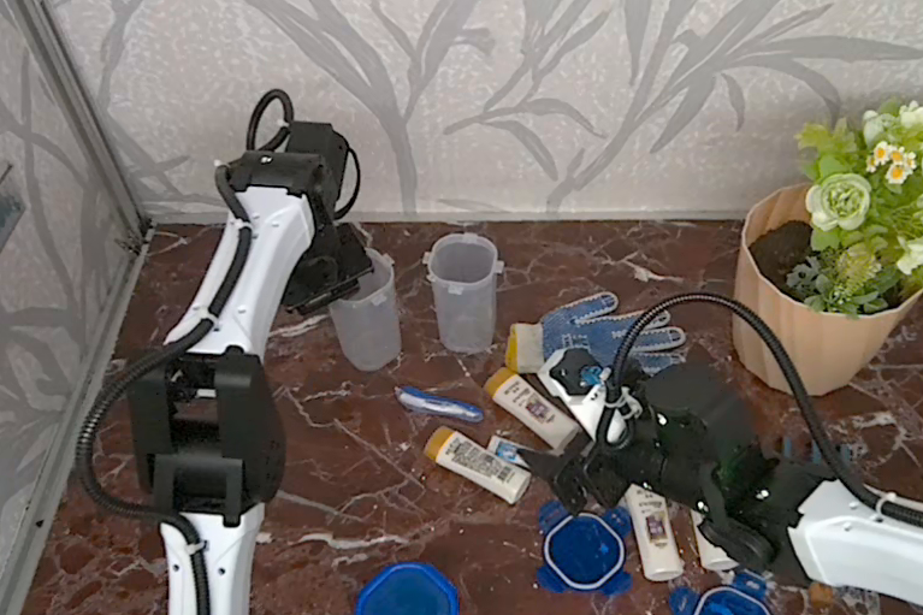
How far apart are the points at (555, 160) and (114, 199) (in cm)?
58.8
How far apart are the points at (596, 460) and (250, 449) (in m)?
0.284
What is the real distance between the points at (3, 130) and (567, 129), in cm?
66.3
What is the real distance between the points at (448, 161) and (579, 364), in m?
0.555
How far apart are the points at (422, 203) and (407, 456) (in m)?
0.404
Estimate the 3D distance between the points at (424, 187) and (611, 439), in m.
0.603
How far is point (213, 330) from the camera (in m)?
0.639
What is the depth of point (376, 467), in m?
0.990
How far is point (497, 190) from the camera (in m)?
1.242
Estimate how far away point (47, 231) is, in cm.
107.2
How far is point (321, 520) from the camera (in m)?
0.952
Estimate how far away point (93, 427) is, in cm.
55.0
